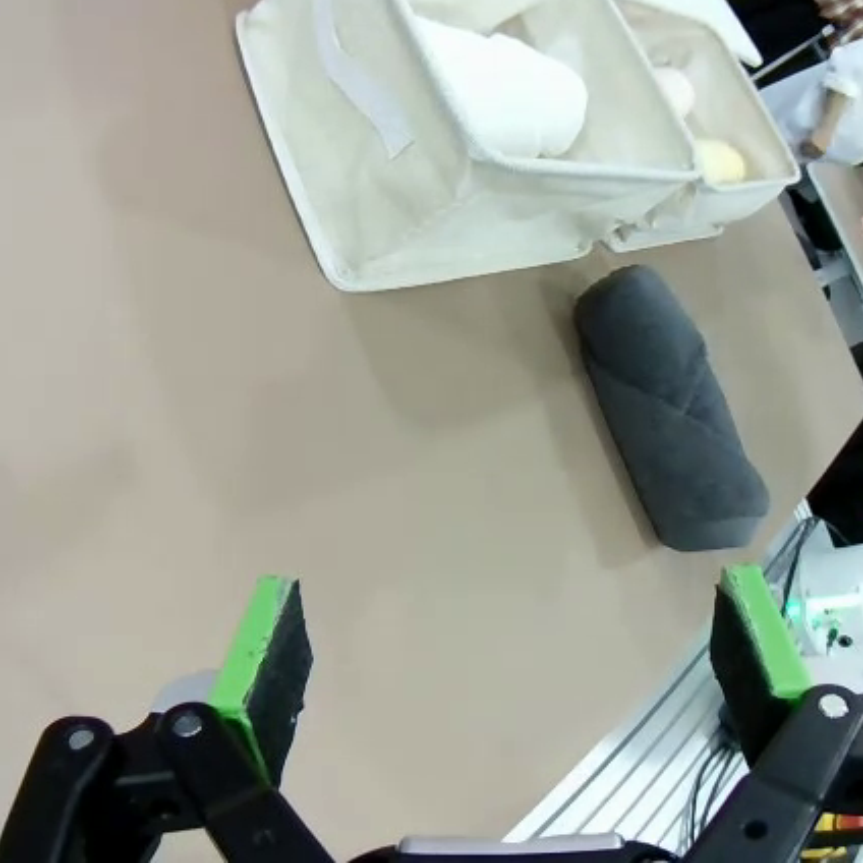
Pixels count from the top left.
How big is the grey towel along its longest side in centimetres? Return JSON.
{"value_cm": 21.5}
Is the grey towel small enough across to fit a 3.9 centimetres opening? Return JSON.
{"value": false}
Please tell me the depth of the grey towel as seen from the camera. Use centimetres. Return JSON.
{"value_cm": 51.3}
